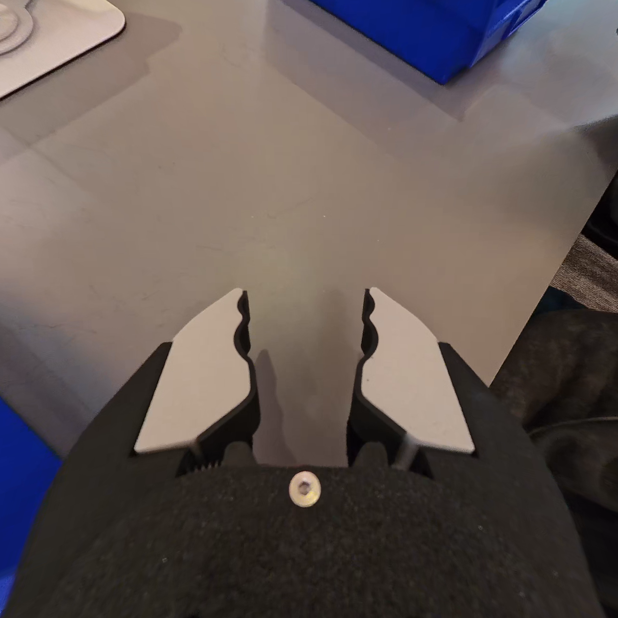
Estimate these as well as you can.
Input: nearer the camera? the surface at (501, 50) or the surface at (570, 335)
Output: the surface at (570, 335)
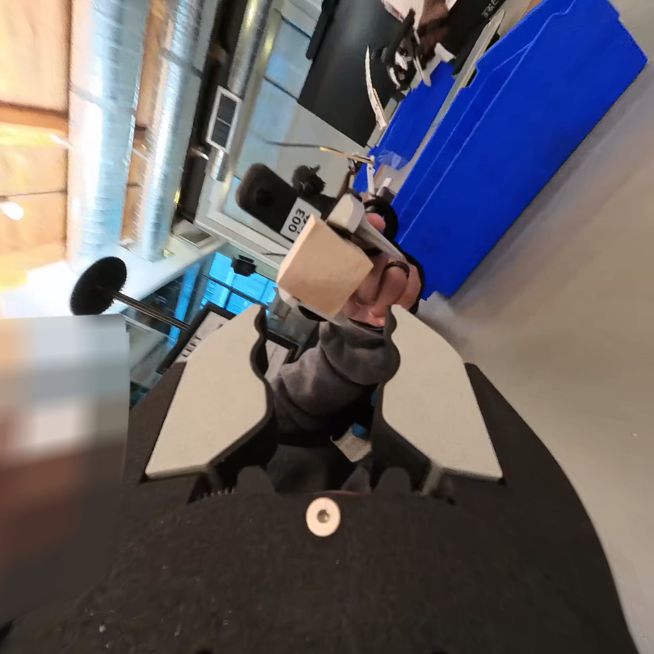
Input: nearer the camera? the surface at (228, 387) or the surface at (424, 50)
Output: the surface at (228, 387)
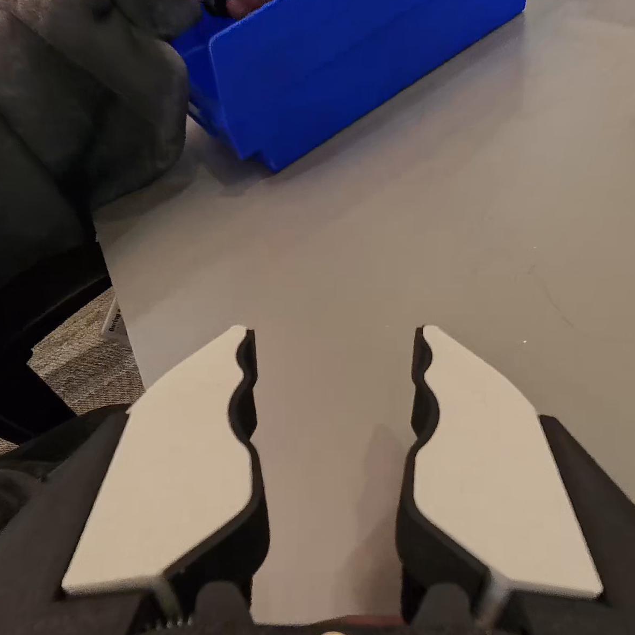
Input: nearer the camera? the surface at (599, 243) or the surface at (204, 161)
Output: the surface at (599, 243)
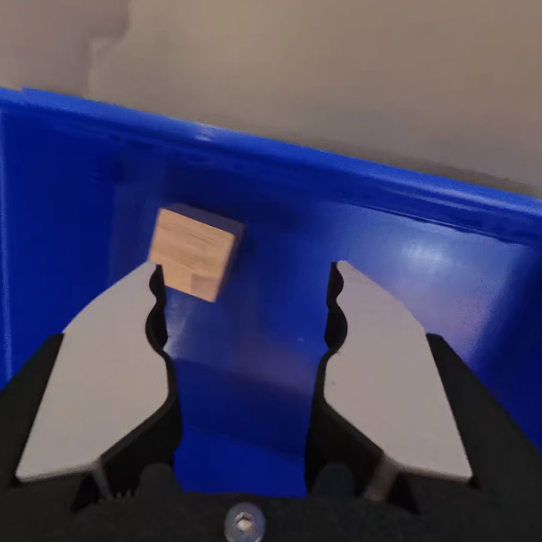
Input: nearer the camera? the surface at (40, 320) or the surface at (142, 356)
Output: the surface at (142, 356)
